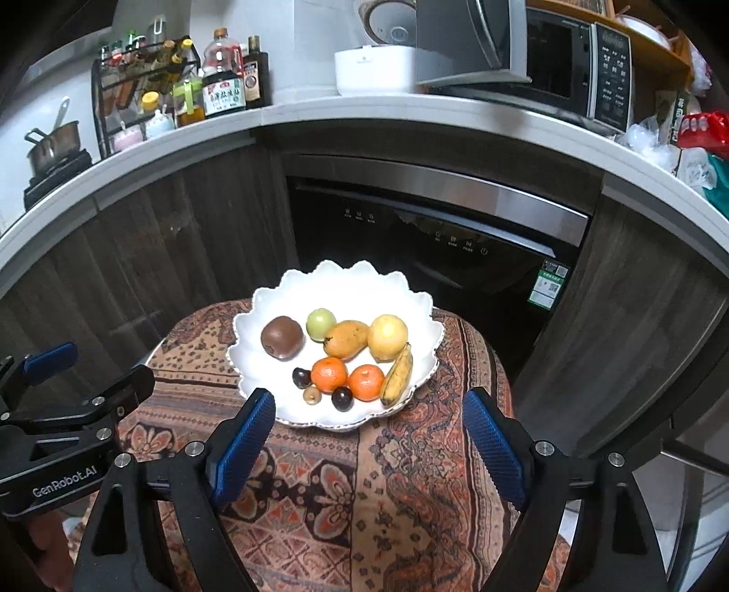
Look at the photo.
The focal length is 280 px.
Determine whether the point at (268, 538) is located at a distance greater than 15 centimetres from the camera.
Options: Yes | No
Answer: Yes
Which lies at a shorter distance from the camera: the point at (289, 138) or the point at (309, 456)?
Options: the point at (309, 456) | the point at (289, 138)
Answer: the point at (309, 456)
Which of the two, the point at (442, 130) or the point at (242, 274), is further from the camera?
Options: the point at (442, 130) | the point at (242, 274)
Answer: the point at (242, 274)
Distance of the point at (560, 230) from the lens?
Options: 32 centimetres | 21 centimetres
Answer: 32 centimetres
